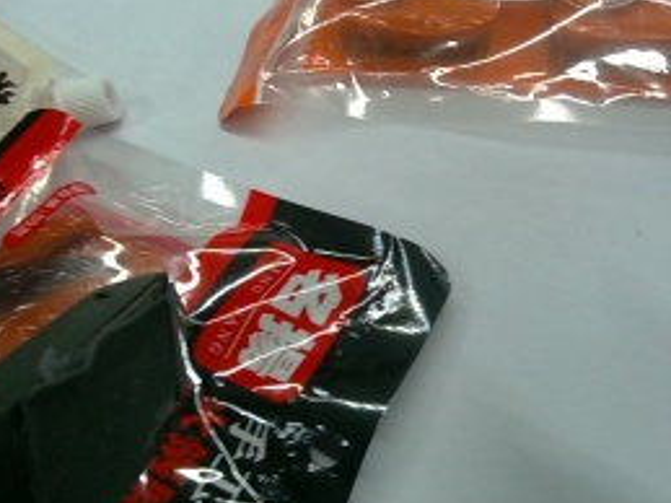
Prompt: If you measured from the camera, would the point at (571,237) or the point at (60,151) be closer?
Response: Going with the point at (571,237).

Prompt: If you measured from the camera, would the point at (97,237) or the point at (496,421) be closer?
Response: Going with the point at (496,421).

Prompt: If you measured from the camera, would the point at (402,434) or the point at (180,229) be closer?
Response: Going with the point at (402,434).

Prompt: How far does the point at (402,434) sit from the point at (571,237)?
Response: 3.0 inches or so.

